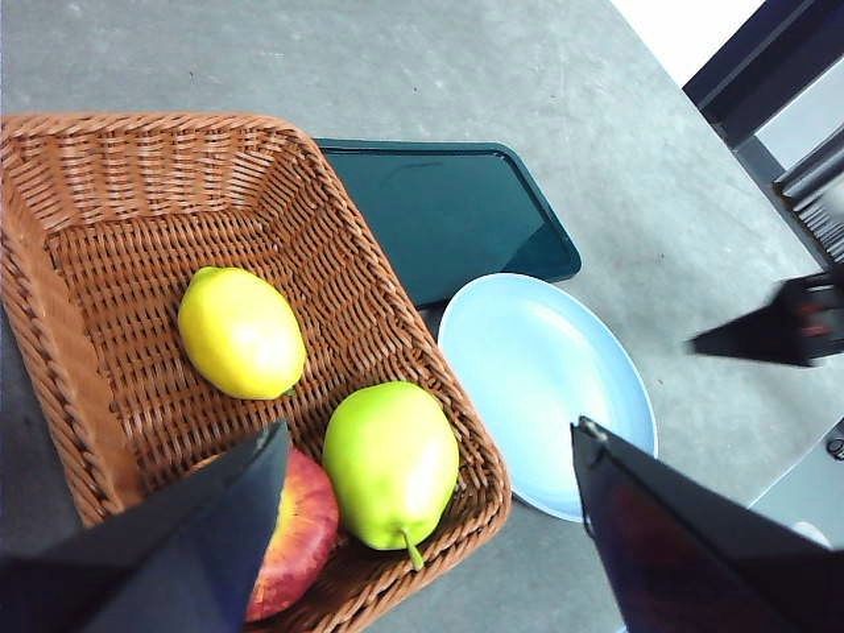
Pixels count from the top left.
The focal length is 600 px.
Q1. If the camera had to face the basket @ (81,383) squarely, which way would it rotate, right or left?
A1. left

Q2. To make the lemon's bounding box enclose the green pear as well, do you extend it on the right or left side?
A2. right

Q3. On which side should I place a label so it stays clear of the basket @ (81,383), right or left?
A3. right

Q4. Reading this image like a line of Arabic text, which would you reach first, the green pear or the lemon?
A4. the green pear

